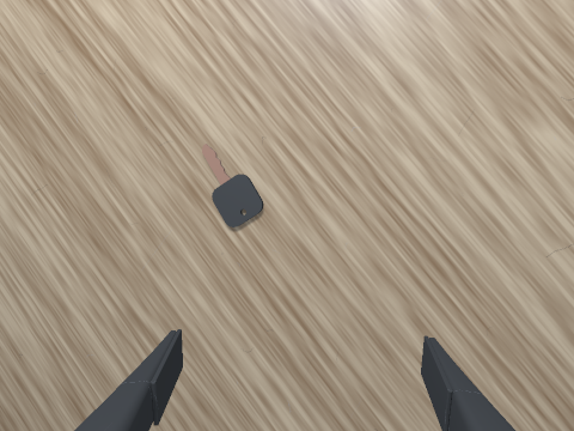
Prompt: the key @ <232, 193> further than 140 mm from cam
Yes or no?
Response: Yes.

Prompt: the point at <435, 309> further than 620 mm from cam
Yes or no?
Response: No.

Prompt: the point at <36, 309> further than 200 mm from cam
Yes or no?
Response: Yes.

